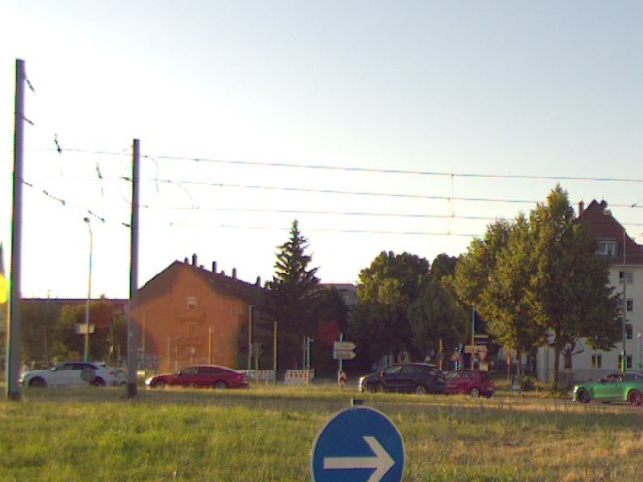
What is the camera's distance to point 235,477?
27.5ft

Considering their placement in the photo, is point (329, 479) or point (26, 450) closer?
point (329, 479)

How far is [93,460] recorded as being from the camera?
9.49m

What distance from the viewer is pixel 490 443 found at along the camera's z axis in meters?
12.8

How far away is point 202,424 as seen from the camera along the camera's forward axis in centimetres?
1283

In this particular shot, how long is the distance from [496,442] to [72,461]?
5668 mm

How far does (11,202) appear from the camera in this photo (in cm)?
2612

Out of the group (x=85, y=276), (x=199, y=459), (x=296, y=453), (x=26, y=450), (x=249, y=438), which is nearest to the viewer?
(x=296, y=453)

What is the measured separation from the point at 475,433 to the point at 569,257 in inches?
1755

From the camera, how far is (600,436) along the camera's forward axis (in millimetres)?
13231

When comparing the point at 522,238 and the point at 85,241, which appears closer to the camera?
the point at 522,238

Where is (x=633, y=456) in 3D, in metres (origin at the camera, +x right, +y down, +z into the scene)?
(3.81, 2.51, 11.10)

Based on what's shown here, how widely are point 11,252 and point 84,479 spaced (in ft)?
61.6

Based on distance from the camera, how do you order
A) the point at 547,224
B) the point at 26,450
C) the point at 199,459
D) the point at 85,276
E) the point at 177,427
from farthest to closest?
the point at 85,276
the point at 547,224
the point at 177,427
the point at 26,450
the point at 199,459

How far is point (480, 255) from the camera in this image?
6845cm

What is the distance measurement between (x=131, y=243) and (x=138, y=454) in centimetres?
2542

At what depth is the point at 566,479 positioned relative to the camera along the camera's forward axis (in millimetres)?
8648

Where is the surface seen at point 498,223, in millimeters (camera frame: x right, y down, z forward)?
(13150, -1292, 69904)

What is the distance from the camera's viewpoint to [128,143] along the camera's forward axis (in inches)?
1383

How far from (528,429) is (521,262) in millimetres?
42164

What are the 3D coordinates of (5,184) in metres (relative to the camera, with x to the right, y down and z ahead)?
(-7.88, -1.28, 26.14)

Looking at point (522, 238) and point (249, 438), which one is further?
point (522, 238)

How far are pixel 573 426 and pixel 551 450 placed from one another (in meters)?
4.15
